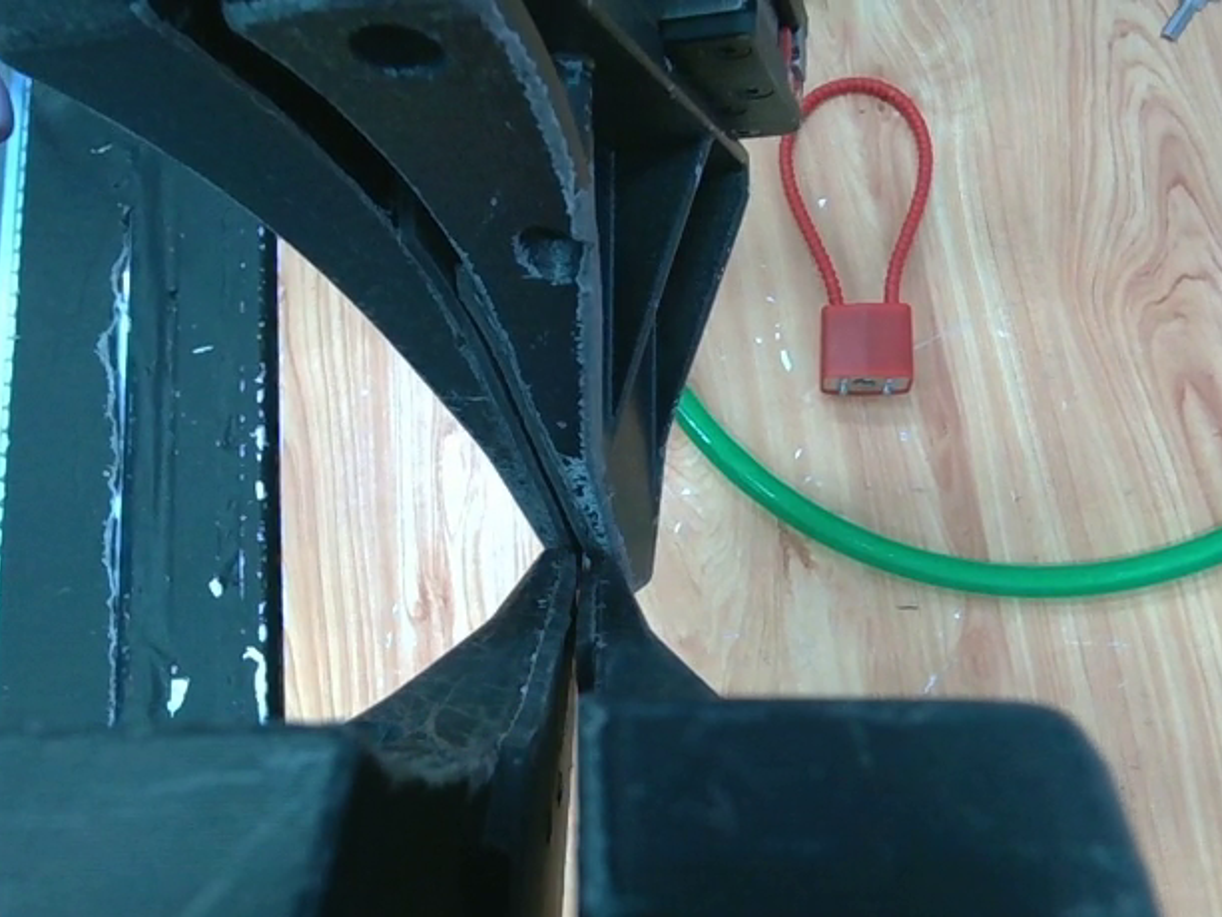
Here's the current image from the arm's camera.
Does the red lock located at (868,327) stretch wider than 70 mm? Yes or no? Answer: no
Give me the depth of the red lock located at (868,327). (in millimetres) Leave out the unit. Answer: 318
